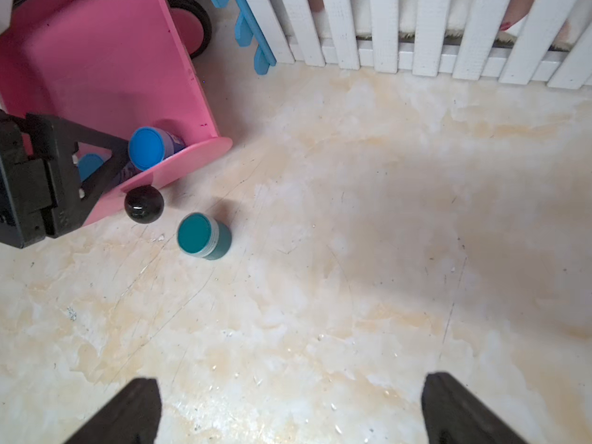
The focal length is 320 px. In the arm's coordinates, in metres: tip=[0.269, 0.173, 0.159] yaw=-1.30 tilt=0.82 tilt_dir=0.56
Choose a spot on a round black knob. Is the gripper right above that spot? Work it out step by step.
Round black knob: pixel (144, 202)
Where the gripper would land: (348, 359)
Error right in the picture ≈ -0.154 m
Error up in the picture ≈ 0.111 m
Picture right, in the arm's axes = (cos(yaw), sin(yaw)) = (cos(-1.30), sin(-1.30)) = (0.267, -0.964)
Picture up, in the arm's axes = (-sin(yaw), cos(yaw)) = (0.964, 0.267)
Move = error right × picture right + error up × picture up = -0.154 × (0.267, -0.964) + 0.111 × (0.964, 0.267) = (0.066, 0.178) m
Goal = tip + move = (0.269, 0.173) + (0.066, 0.178) = (0.335, 0.351) m
Distance to move = √(0.066² + 0.178²) = 0.190 m
Lined up (within 0.02 m)? 0.190 ≥ 0.02, so no
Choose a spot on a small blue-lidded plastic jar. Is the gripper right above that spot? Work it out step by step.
Small blue-lidded plastic jar: pixel (204, 235)
Where the gripper would land: (348, 359)
Error right in the picture ≈ -0.105 m
Error up in the picture ≈ 0.085 m
Picture right, in the arm's axes = (cos(yaw), sin(yaw)) = (cos(-1.30), sin(-1.30)) = (0.267, -0.964)
Picture up, in the arm's axes = (-sin(yaw), cos(yaw)) = (0.964, 0.267)
Move = error right × picture right + error up × picture up = -0.105 × (0.267, -0.964) + 0.085 × (0.964, 0.267) = (0.054, 0.124) m
Goal = tip + move = (0.269, 0.173) + (0.054, 0.124) = (0.323, 0.297) m
Distance to move = √(0.054² + 0.124²) = 0.135 m
Lined up (within 0.02 m)? 0.135 ≥ 0.02, so no
